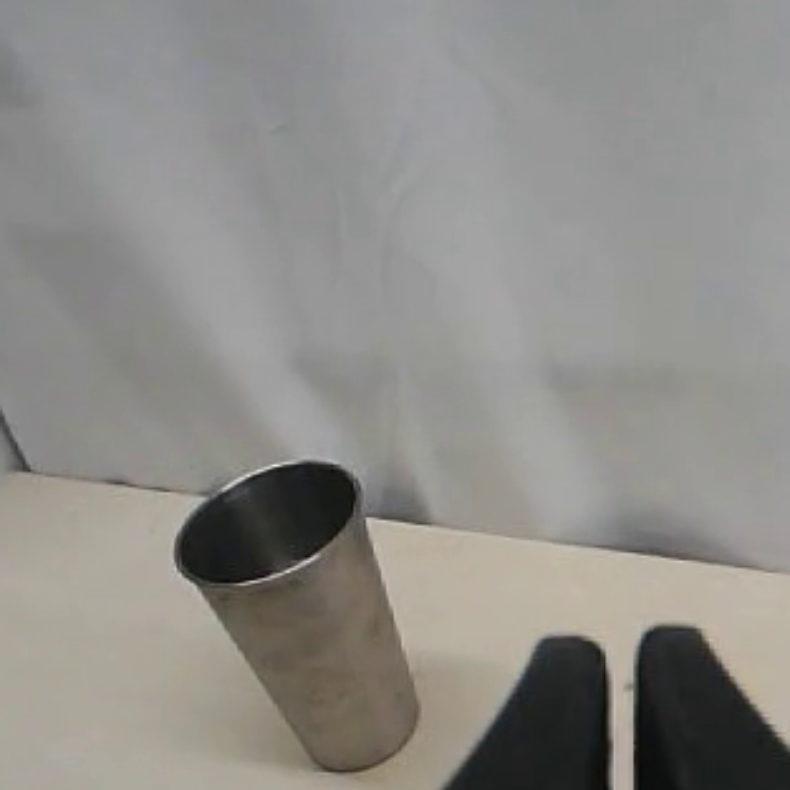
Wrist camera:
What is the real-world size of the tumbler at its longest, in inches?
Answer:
I'd guess 6.3 inches.
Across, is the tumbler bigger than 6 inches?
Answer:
No.
